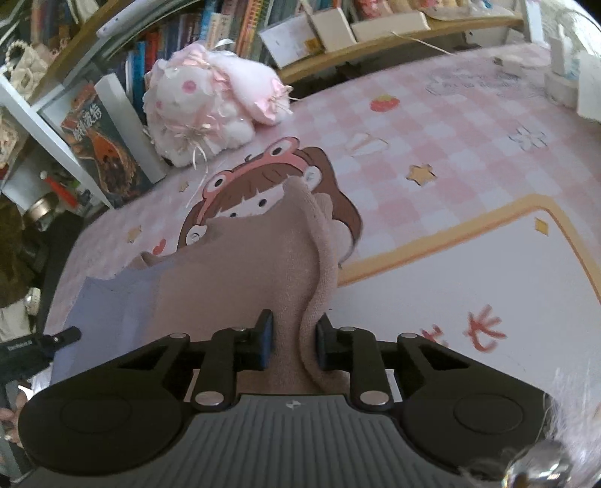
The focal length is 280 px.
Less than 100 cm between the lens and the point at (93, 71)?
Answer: yes
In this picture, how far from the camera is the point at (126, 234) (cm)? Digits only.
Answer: 41.4
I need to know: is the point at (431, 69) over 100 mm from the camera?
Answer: yes
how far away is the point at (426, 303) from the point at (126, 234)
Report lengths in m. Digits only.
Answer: 0.444
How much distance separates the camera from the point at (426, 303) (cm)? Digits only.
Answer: 15.8
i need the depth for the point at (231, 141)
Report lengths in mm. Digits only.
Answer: 366
